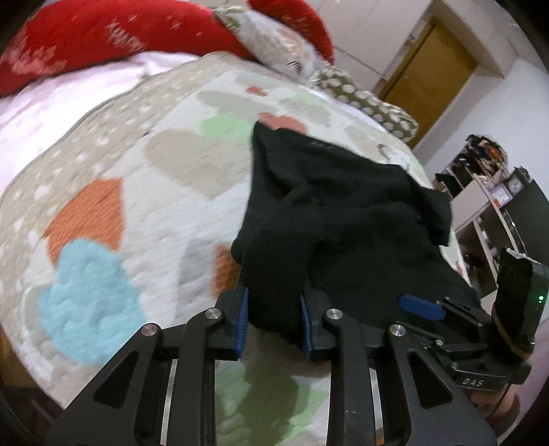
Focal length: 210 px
Measured from the camera, pixel <263, 237> is 12 centimetres away.
Pixel <367, 82> lies at roughly 164 centimetres from the camera.
The camera is separated from pixel <379, 87> by 208 centimetres.
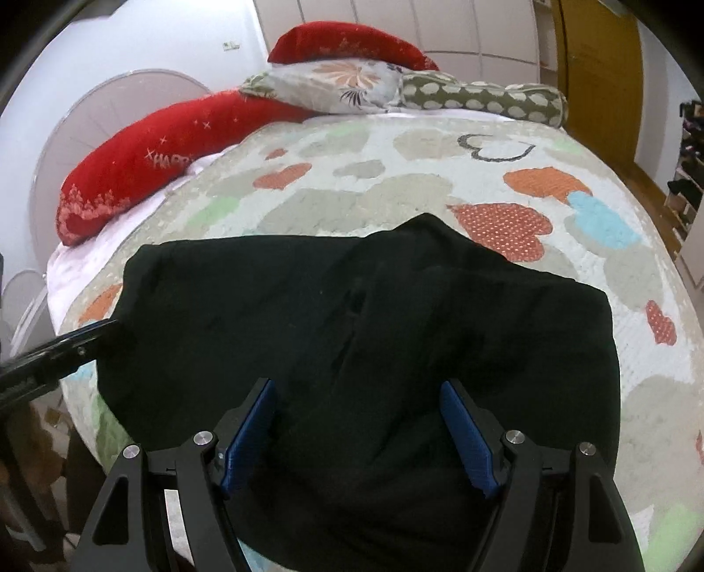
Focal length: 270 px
Measured from the camera, pixel <288, 318> is 16 centimetres away.
Pixel <309, 141> lies at roughly 43 centimetres from the camera.
The camera is separated from pixel <388, 135> by 38 centimetres.
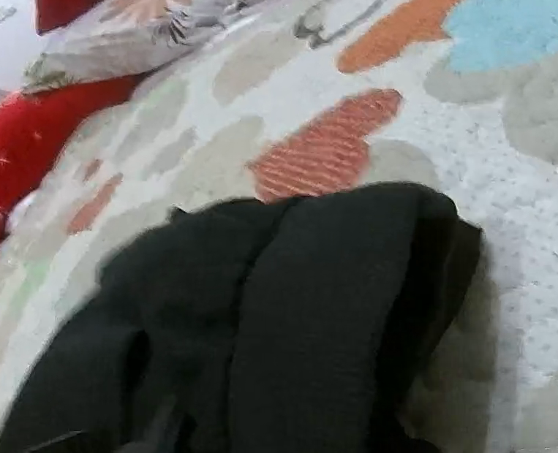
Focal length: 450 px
Measured from the camera, pixel <346, 120> is 23 centimetres away.
Pixel <553, 411> lies at roughly 9 centimetres from the camera.
The camera is separated from pixel <9, 188> by 76 centimetres.
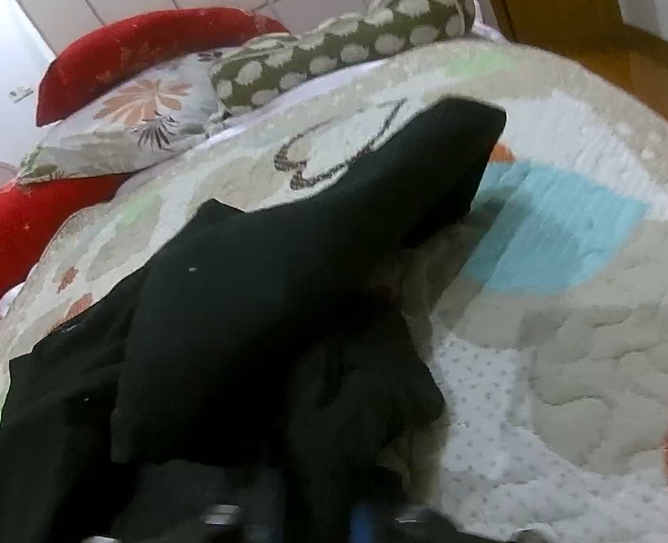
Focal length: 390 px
Measured from the camera, pixel <634, 227> is 13 centimetres away.
Pixel <35, 56> lies at roughly 158 centimetres from the camera.
The camera is separated from pixel <248, 110> by 57 centimetres.
